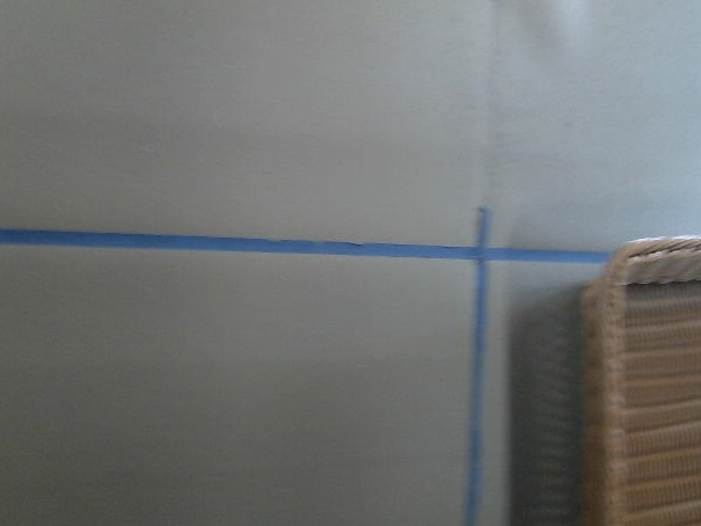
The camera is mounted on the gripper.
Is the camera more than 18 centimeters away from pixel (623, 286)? yes
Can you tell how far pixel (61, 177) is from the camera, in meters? 0.351 meters.
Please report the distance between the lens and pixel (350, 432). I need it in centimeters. Approximately 39.2 centimeters.
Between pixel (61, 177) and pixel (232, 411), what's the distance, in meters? 0.193 meters
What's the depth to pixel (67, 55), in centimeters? 35.5 centimeters, roughly.
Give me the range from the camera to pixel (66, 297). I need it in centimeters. The camera is 34.9 centimeters from pixel (66, 297).
